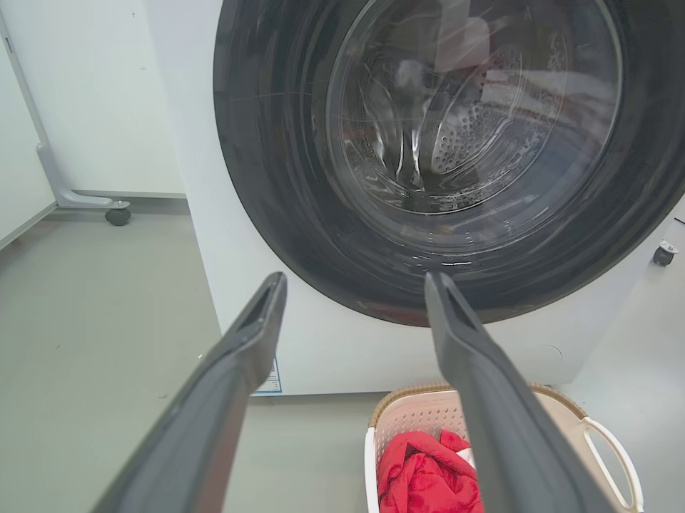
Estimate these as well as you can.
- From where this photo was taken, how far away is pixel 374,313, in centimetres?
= 44.4
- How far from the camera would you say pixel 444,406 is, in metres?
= 0.481
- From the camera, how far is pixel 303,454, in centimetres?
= 52.7
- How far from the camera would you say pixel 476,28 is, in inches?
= 13.4
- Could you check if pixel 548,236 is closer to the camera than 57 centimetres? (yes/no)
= yes
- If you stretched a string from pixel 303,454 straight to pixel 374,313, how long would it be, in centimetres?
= 27.0
